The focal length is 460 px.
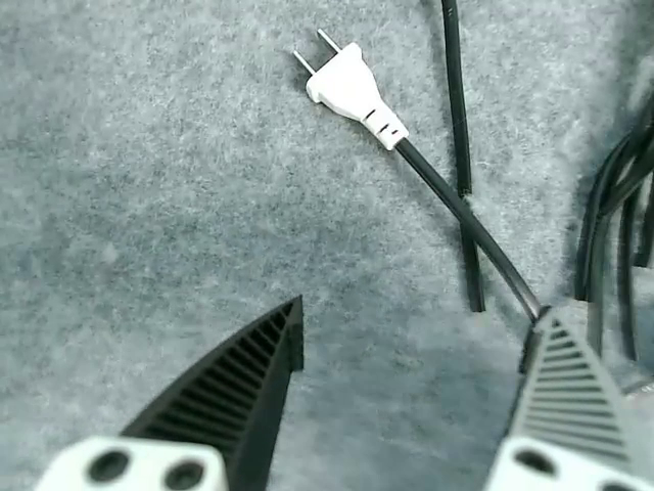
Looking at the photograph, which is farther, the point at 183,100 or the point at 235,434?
the point at 183,100

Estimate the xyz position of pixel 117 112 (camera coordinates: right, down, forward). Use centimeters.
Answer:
(-8.0, -5.1, 17.7)

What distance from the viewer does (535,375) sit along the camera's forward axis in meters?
0.10

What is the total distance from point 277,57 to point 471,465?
168 mm

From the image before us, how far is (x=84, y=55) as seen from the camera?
0.589 ft

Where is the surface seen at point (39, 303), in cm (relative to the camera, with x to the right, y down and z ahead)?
(-10.6, 2.1, 17.2)

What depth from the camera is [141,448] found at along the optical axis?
2.90 inches

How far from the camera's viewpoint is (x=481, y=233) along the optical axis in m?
0.16

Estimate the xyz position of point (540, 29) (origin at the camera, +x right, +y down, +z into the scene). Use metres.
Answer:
(0.083, -0.084, 0.180)

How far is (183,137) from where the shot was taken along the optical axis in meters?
0.18

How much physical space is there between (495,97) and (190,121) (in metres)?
0.12

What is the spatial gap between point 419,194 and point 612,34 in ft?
0.33

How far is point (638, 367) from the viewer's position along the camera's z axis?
17.0 cm

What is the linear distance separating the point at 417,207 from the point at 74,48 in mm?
146

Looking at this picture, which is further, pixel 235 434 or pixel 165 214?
pixel 165 214

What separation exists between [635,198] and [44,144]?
22.0cm

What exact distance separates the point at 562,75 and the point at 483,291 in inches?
3.50

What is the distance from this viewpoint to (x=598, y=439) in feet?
0.26

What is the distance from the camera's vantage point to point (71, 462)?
70 millimetres

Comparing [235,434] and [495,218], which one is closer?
[235,434]

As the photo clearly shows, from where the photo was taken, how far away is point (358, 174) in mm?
175
